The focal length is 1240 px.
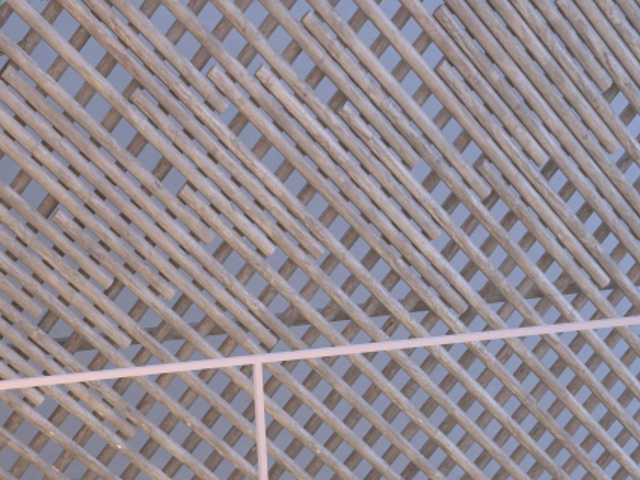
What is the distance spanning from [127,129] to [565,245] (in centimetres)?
158

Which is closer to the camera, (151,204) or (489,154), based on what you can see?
(151,204)

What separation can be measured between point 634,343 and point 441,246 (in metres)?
1.20

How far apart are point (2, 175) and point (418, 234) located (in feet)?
5.23

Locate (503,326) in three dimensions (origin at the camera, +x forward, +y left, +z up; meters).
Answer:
(3.45, -0.48, -0.23)

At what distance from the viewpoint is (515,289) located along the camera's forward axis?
3.46 meters

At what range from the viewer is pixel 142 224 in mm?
3081

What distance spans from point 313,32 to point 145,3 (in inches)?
15.3

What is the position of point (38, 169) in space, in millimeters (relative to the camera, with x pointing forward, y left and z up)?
(2989, 633, 150)

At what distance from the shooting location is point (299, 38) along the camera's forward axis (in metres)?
3.21

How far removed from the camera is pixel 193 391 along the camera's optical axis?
320 cm

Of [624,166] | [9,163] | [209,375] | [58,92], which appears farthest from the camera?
[9,163]

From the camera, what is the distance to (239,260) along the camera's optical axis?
4.51 metres

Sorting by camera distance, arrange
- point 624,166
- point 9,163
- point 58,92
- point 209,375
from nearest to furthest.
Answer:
point 58,92 → point 209,375 → point 624,166 → point 9,163

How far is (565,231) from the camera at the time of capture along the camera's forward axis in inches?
138

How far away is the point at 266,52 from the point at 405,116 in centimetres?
38

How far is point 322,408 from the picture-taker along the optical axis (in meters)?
3.27

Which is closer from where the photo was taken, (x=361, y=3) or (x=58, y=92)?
(x=58, y=92)

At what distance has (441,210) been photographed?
133 inches

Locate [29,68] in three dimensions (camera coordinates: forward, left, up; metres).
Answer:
(2.98, 0.64, 0.35)

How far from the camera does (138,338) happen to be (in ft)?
10.1

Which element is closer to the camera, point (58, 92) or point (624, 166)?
point (58, 92)

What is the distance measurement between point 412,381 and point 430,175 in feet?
1.66
